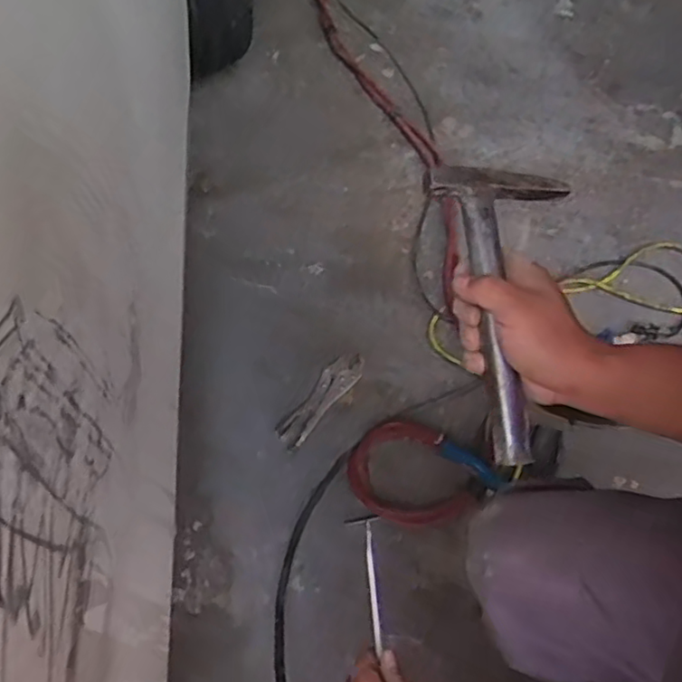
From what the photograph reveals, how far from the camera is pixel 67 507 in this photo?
14.98 inches

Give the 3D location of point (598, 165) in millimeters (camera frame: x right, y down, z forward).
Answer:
(555, -378, 1392)

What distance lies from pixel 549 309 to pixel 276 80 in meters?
1.21

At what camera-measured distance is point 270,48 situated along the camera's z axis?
4.876 feet

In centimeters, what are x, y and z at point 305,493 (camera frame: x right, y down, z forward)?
(-5.8, 24.9, 105.5)

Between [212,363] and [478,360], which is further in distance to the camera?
[212,363]

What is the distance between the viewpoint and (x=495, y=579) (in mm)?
546

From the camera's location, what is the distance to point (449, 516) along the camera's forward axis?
3.078ft

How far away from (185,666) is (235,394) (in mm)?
403

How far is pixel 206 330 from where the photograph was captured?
1109 mm

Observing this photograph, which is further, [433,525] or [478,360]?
[433,525]

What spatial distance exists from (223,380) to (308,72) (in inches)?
31.97

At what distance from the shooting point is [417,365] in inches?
44.90

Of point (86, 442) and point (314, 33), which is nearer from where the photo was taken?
point (86, 442)

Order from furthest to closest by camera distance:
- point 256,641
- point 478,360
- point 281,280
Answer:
point 281,280
point 256,641
point 478,360

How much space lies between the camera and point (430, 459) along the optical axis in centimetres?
104.4

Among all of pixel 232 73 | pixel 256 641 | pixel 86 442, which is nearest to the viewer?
pixel 86 442

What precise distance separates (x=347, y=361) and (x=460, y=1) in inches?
42.72

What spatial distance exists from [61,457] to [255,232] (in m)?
0.92

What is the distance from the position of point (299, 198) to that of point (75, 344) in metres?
0.93

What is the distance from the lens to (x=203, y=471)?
102.5 cm

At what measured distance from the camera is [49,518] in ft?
1.16

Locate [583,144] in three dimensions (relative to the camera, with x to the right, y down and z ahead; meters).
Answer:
(0.531, -0.430, 1.410)
